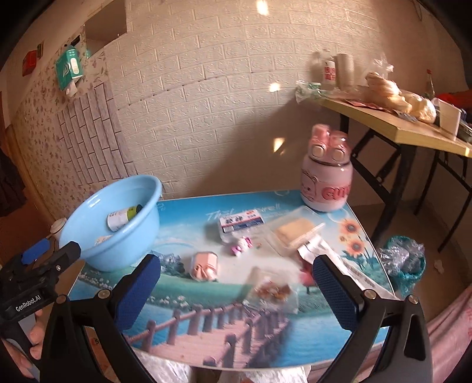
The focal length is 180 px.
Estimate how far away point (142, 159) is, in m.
0.865
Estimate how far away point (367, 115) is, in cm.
24.5
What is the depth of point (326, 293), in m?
0.084
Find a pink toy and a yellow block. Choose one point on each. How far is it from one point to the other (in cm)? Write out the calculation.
Pink toy: pixel (205, 267), depth ≈ 24.0 cm
Yellow block: pixel (292, 231), depth ≈ 29.3 cm
Difference across the image ≈ 14.4 cm
Depth difference = 29.3 - 24.0 = 5.3 cm
Distance = sqrt(difference across the image^2 + depth difference^2) = sqrt(14.4^2 + 5.3^2) = 15.3 cm
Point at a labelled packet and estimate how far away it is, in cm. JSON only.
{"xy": [240, 224], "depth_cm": 30.6}
